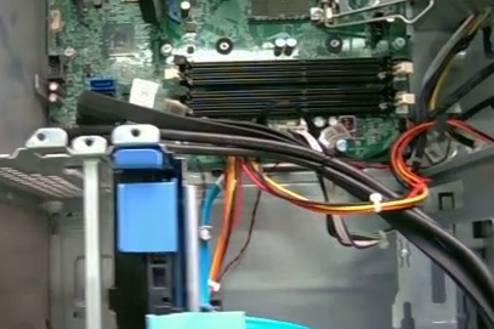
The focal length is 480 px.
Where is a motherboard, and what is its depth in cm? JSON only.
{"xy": [283, 32], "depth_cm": 32.4}
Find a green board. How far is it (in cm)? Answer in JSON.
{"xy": [102, 40], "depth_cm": 32.6}
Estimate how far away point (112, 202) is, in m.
0.190
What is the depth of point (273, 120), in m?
0.316
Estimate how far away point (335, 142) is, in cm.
31.3
